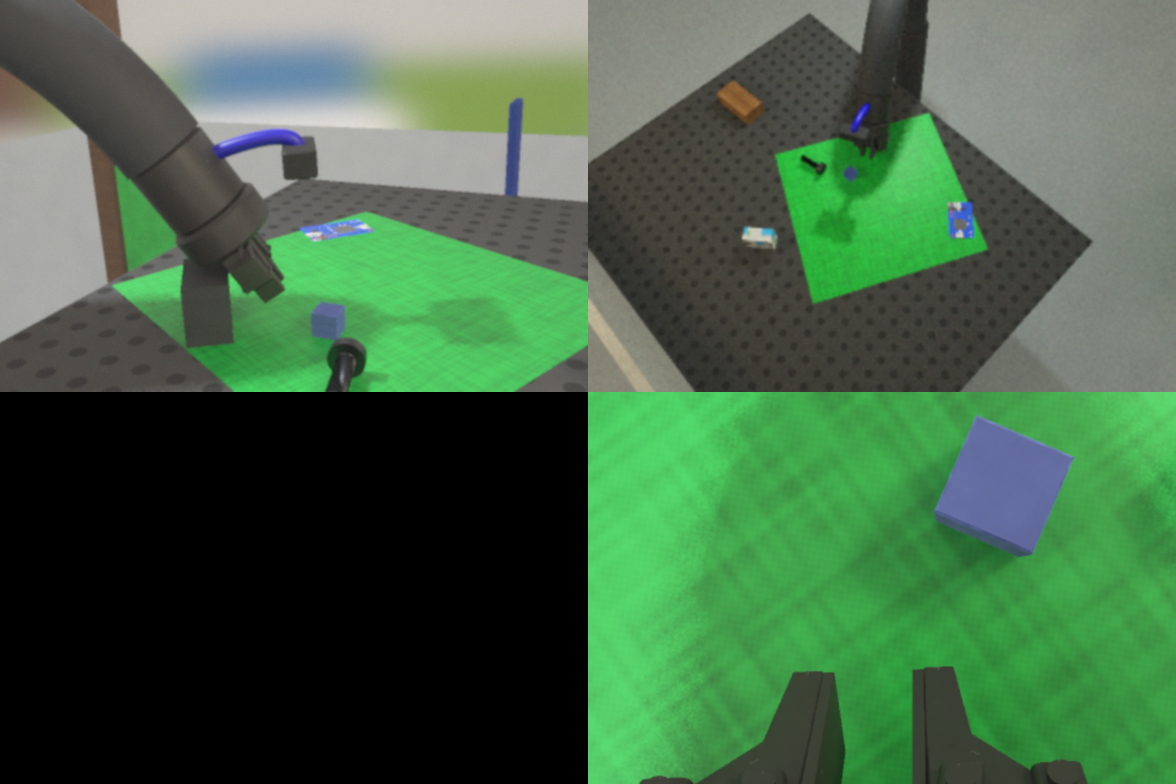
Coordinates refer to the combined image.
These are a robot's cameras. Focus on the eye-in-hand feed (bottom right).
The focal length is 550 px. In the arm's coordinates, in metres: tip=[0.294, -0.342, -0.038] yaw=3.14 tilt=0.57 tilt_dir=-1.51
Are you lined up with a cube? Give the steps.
Cube: pixel (1003, 488)
Spot straight below the gripper: (893, 679)
Gap right in the image ≈ 0.028 m
Gap up in the image ≈ 0.045 m
Image right, in the arm's axes = (cos(yaw), sin(yaw)) = (cos(3.14), sin(3.14)) = (-1.000, 0.002)
Image up, in the arm's axes = (-sin(yaw), cos(yaw)) = (-0.002, -1.000)
Move = gap right × image right + gap up × image up = 0.028 × (-1.000, 0.002) + 0.045 × (-0.002, -1.000) = (-0.028, -0.045) m
Goal = tip + move = (0.294, -0.342) + (-0.028, -0.045) = (0.266, -0.387) m
Distance to move = √((-0.028)² + (-0.045)²) = 0.053 m
Lined up (within 0.02 m)? 0.053 ≥ 0.02, so no
